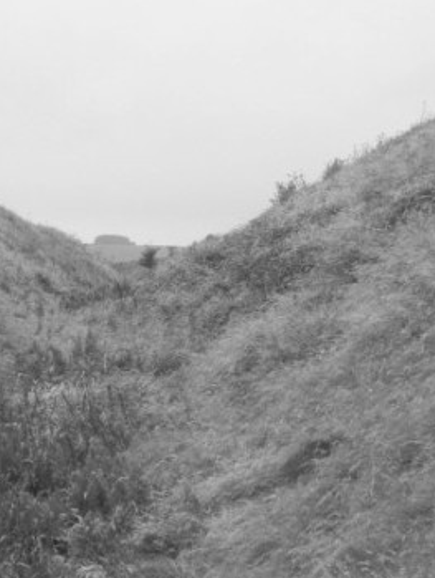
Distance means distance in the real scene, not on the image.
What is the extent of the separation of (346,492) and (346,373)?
2799 mm

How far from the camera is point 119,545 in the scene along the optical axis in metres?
8.18

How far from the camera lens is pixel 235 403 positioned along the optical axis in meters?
11.8

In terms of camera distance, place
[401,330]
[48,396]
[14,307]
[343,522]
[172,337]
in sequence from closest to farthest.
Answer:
[343,522] < [401,330] < [48,396] < [172,337] < [14,307]

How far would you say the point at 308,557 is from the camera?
7.18m

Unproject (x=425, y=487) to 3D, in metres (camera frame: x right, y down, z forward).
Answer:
(1.68, 1.61, 7.09)

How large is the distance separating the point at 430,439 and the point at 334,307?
573cm

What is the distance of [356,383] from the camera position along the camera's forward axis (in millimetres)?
10079

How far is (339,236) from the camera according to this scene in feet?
55.6

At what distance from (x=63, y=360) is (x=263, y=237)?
640cm

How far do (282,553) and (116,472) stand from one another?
9.40 ft

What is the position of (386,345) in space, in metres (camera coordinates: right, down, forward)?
(1.99, 0.68, 10.48)

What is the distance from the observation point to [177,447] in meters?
10.9

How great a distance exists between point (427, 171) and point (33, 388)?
9496mm

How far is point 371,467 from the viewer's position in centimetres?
781

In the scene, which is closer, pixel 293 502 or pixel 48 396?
pixel 293 502

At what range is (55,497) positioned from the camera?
884 centimetres

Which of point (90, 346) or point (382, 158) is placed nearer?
point (90, 346)

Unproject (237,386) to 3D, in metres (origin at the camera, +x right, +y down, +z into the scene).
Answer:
(0.28, 1.41, 12.41)

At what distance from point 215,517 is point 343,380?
258cm

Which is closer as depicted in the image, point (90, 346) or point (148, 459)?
point (148, 459)

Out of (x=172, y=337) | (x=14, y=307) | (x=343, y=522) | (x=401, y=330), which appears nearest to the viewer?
(x=343, y=522)

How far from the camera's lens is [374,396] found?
30.5 ft
